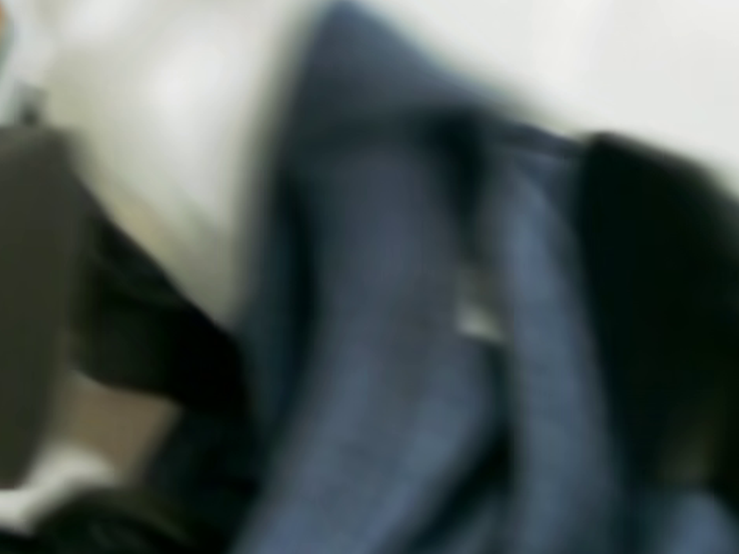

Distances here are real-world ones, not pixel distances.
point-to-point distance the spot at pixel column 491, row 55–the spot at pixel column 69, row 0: 4.7 in.
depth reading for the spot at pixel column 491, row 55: 9.3 in.
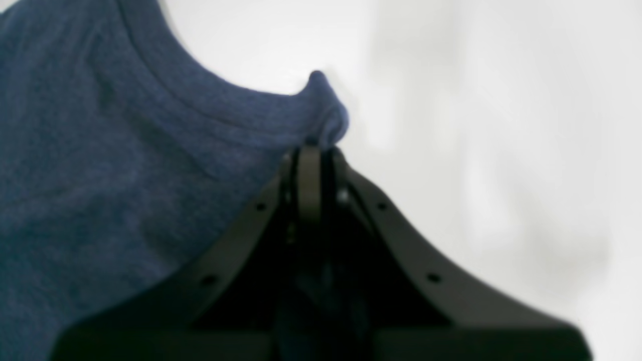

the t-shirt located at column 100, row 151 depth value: 5.3 in.
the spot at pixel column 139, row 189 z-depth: 5.1 in.
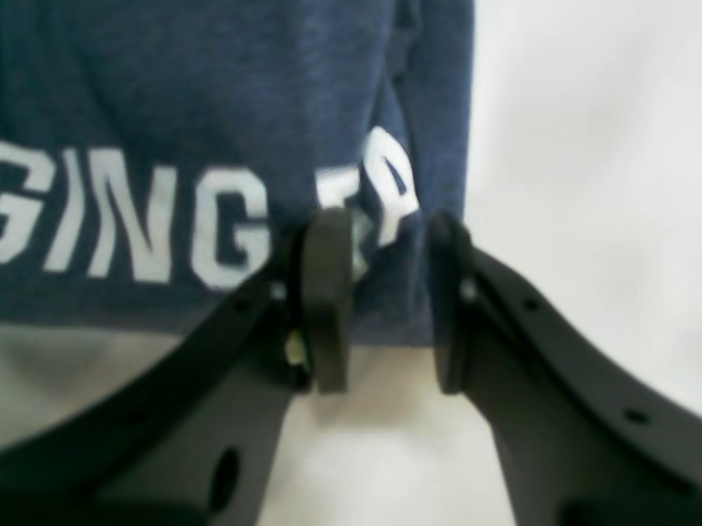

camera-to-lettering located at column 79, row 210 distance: 5.3 in.
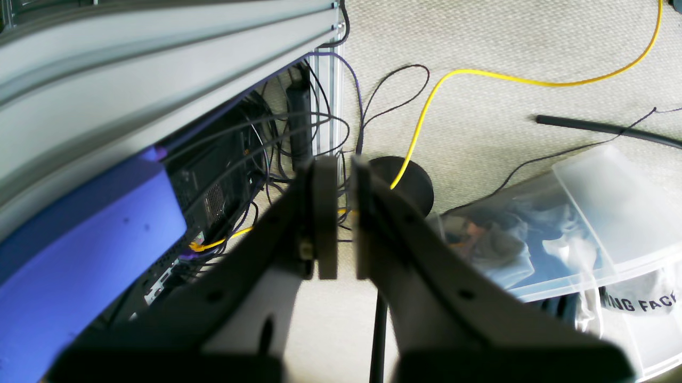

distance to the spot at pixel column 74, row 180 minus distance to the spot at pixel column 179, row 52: -2.0 in.
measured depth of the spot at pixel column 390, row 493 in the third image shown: 5.5 in.
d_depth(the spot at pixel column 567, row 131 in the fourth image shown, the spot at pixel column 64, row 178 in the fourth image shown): 18.7 in.
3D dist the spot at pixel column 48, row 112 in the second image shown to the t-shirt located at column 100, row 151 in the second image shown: 1.3 in.
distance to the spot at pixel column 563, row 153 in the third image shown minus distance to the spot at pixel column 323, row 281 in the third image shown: 2.0 in.
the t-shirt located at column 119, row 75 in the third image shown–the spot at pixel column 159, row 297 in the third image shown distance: 2.8 in.
